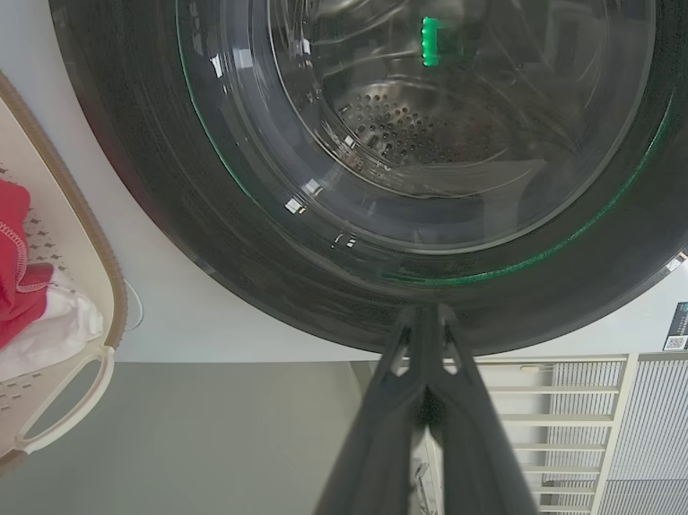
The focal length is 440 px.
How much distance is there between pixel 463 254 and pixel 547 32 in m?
0.188

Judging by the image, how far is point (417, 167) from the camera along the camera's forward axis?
1.253 feet

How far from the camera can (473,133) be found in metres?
0.358

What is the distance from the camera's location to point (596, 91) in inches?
11.62

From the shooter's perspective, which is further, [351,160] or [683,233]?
[351,160]

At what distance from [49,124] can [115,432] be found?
0.435 m

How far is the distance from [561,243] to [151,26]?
33.2cm

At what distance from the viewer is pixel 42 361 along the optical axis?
0.432 m

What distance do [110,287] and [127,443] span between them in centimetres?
32.6

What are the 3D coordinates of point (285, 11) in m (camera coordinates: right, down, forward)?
(-0.043, -0.187, 0.338)

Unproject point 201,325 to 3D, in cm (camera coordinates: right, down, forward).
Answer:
(-14.8, 7.3, 50.4)

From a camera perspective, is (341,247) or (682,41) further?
(341,247)

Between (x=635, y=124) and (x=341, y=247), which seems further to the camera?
(x=341, y=247)

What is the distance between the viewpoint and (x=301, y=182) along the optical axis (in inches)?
15.57

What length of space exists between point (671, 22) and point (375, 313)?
0.312 metres

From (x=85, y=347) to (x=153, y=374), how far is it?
302 millimetres

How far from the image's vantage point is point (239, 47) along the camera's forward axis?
0.337 m

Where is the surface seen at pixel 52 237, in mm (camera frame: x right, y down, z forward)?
(-259, -18, 441)

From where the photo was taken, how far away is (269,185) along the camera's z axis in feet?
1.232

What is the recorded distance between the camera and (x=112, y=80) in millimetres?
323

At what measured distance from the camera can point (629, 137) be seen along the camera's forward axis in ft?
0.946
